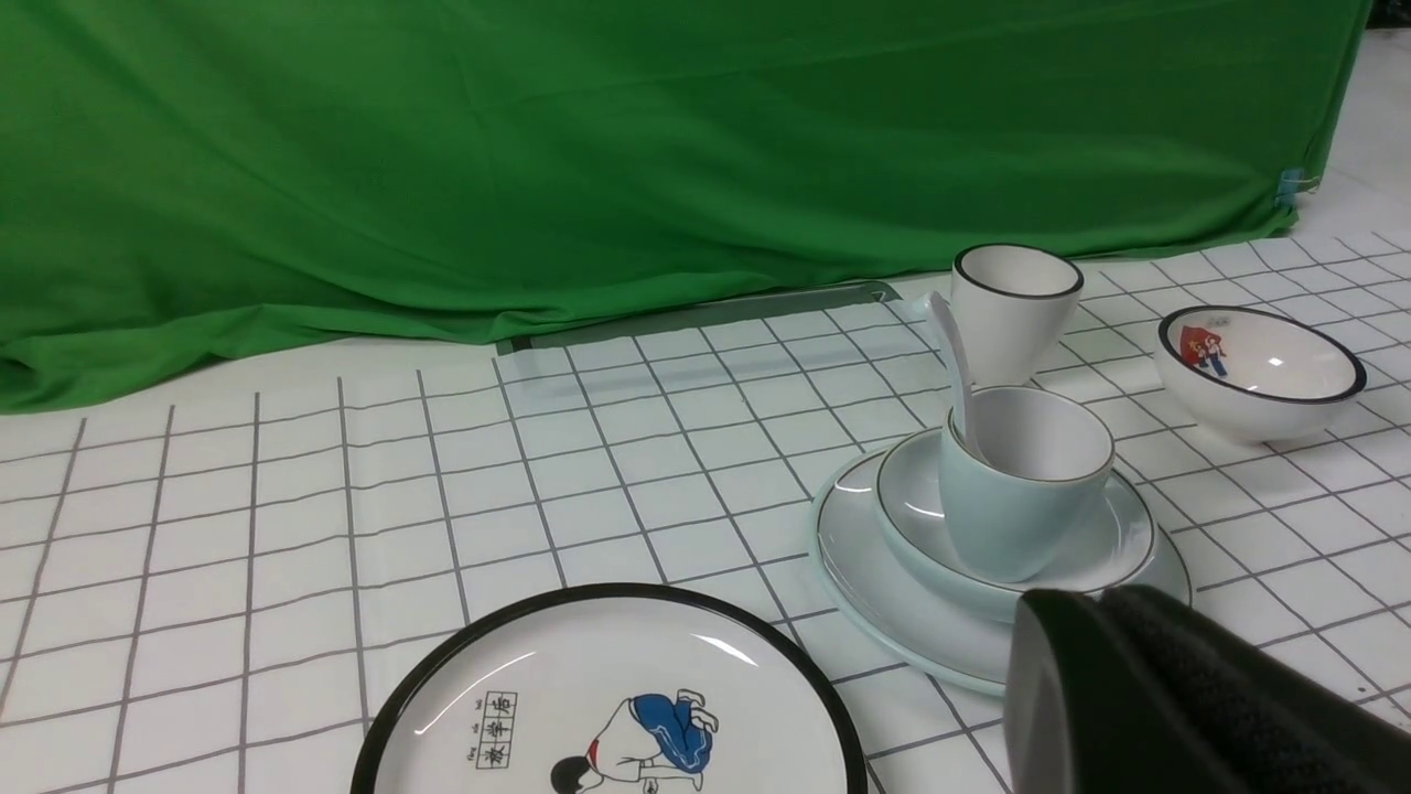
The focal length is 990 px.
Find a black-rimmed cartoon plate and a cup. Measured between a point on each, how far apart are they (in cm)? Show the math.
Black-rimmed cartoon plate: pixel (620, 687), depth ≈ 42.2 cm
Cup: pixel (1021, 494), depth ≈ 42.6 cm
Gap across the image ≈ 19.0 cm
Depth gap = 42.6 - 42.2 = 0.4 cm
Total distance = √(gap across the image² + depth gap²) = √(19.0² + 0.4²) = 19.0 cm
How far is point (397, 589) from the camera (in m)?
0.474
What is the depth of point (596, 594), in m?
0.445
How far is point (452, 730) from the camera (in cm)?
40.0
